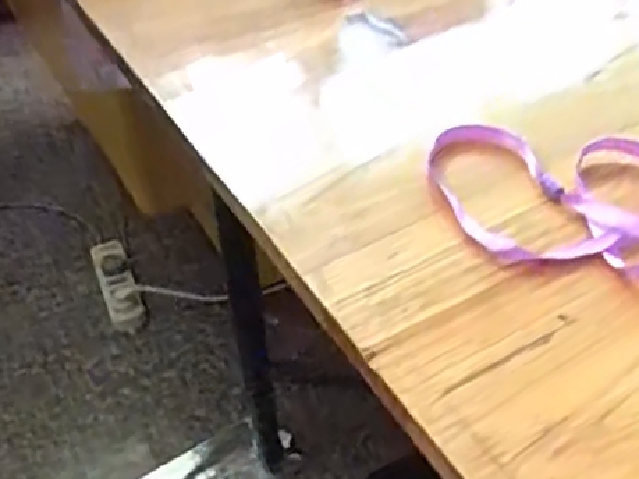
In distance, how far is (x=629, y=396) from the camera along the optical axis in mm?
354

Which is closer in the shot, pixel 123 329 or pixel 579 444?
pixel 579 444

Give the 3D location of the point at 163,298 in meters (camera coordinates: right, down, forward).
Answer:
(-0.258, 0.098, 1.399)

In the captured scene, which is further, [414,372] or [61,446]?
[61,446]

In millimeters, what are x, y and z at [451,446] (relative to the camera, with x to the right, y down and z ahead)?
(54, 84, 341)

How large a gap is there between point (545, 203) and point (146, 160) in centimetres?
71.2

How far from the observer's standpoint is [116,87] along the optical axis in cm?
91.4

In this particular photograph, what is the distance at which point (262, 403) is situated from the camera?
124.5 centimetres

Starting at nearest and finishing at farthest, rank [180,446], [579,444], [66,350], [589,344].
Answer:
1. [579,444]
2. [589,344]
3. [180,446]
4. [66,350]

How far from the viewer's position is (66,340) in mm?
1389

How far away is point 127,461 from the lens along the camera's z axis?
1.212 meters

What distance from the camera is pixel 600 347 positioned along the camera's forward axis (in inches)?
14.74

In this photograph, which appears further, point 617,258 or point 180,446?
point 180,446

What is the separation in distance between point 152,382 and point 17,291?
1.182 ft

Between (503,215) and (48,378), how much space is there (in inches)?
41.86

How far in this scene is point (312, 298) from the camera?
410 mm

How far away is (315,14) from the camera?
2.149 feet

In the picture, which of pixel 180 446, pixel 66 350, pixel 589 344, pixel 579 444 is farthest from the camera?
pixel 66 350

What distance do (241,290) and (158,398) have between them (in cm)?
22.6

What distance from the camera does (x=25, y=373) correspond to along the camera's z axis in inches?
54.17

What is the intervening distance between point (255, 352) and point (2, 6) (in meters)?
0.877

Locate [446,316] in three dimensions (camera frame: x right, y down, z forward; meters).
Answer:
(0.060, 0.037, 0.395)

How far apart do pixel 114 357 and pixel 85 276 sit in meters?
0.194
